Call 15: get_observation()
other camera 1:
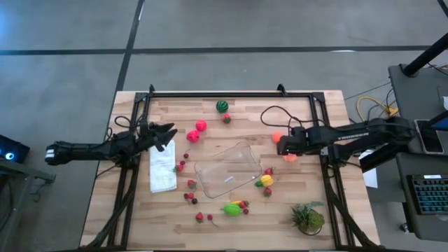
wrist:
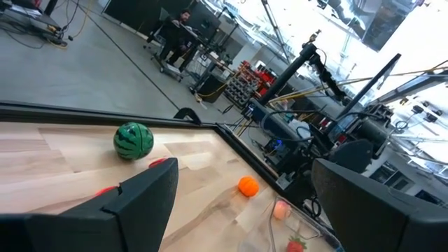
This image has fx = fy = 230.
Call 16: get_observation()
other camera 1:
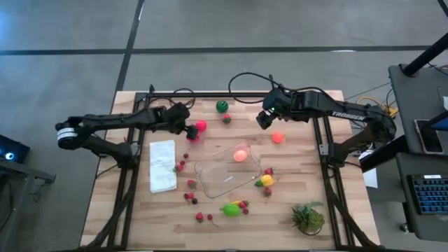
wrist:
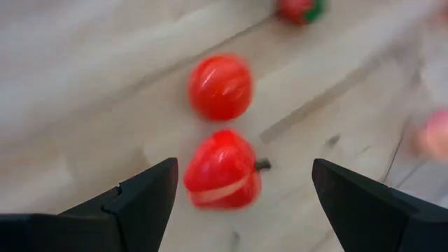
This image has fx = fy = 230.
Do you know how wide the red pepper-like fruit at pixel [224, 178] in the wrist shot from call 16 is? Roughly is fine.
About 5 cm
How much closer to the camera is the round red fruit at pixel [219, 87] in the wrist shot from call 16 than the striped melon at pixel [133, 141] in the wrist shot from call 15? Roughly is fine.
18 cm
